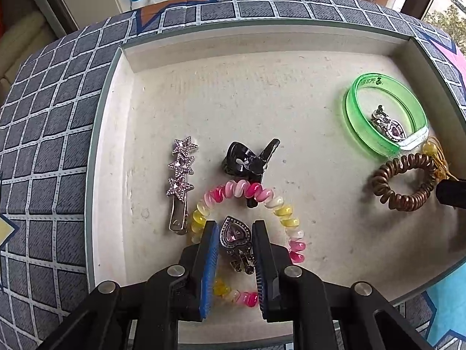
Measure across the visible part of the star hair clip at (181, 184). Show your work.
Actual size: about 1.6 cm
Edges: (168, 183), (193, 186)
Size in the image = sqrt((193 - 168)^2 + (186 - 183)^2) = 25 px
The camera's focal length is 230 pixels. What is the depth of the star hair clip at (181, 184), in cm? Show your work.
Distance from the camera = focal length * actual size / size in the image = 230 * 1.6 / 25 = 14.7 cm
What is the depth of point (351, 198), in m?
0.133
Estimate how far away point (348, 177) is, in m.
0.138
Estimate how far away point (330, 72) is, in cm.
17.2
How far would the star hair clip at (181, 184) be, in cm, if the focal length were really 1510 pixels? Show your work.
Distance from the camera = focal length * actual size / size in the image = 1510 * 1.6 / 25 = 96.6 cm
